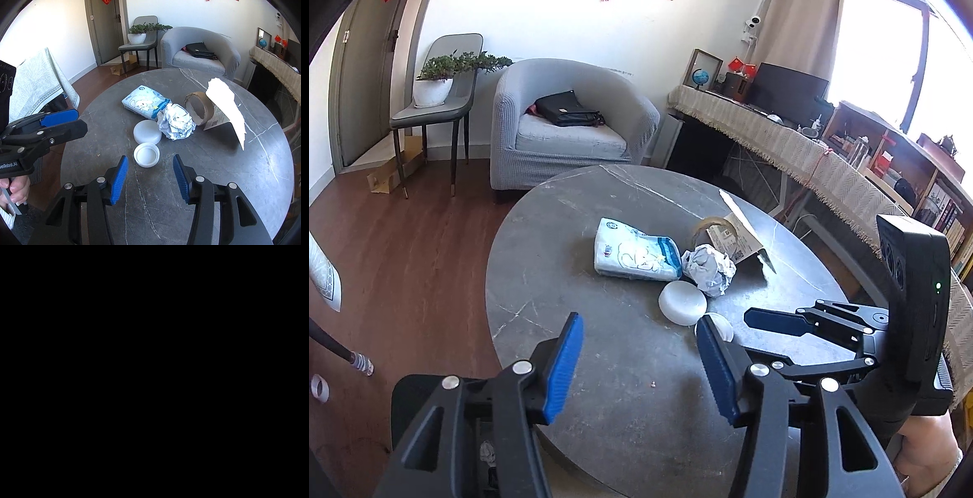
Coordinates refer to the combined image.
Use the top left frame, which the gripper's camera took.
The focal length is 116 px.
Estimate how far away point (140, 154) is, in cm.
13.8
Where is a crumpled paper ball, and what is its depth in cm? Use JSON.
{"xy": [175, 121], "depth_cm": 13.4}
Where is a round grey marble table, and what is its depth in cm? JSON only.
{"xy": [235, 178], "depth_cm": 11.0}
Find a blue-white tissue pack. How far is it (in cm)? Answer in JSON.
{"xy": [144, 104], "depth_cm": 18.4}
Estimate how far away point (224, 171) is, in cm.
12.0
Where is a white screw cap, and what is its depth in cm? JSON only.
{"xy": [147, 154], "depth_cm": 13.8}
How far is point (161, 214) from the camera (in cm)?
9.7
